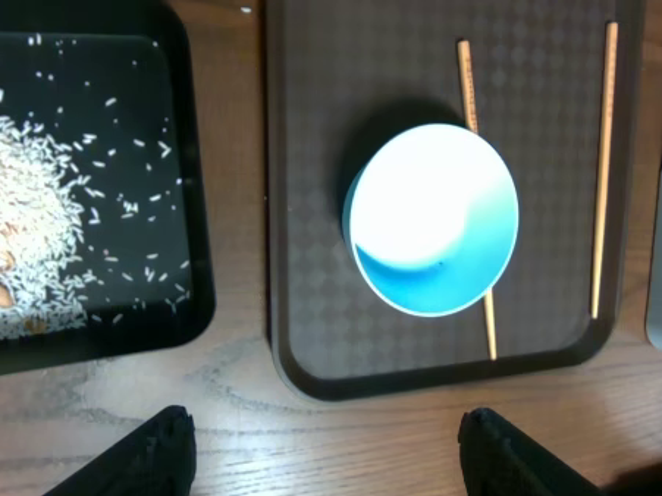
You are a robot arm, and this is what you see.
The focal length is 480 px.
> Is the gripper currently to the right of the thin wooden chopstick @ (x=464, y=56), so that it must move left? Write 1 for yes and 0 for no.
0
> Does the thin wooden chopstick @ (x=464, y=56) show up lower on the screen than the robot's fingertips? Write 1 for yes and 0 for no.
0
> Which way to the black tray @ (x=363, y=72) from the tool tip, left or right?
right
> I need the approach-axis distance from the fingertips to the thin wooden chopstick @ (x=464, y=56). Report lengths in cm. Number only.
30.2
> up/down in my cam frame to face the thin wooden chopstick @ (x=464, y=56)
up
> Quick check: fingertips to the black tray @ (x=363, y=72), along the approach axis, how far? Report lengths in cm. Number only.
27.4
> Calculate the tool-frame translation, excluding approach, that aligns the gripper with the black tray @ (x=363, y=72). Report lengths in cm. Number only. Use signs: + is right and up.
[2.4, 4.8]
